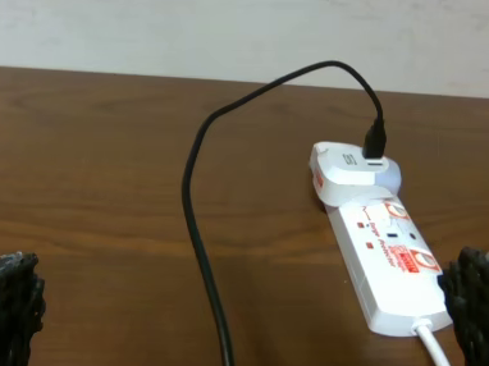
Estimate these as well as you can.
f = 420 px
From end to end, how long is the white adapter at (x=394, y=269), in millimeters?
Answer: About 163 mm
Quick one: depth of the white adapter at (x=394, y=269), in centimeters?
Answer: About 30.1 cm
